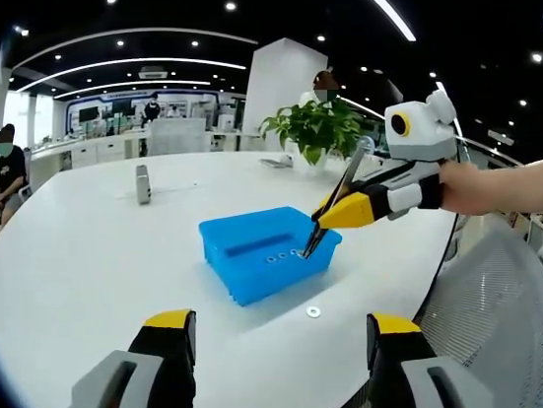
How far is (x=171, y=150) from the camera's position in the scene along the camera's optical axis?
146.2cm

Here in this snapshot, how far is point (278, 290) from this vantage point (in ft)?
0.780

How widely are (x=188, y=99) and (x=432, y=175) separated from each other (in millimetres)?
5468

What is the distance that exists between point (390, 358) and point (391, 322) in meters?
0.029

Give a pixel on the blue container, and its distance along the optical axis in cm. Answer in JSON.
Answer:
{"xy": [251, 278], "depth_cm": 19.8}

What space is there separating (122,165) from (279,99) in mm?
2517

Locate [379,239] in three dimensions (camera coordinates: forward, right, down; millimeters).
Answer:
(392, 228, 75)

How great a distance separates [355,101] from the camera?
13.829 feet

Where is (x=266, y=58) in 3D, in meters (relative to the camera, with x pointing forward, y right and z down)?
(2.792, -0.117, -2.378)

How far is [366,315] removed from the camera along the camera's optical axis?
0.208 m

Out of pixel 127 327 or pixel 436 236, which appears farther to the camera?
pixel 436 236

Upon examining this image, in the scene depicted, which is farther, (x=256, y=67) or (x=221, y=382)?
(x=256, y=67)

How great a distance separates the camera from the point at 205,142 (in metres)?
1.601

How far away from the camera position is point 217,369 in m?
0.136

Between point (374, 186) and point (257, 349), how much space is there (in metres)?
0.189

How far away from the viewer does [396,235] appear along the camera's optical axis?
1.391ft

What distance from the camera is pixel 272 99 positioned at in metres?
2.766

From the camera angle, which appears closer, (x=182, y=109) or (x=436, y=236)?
(x=436, y=236)
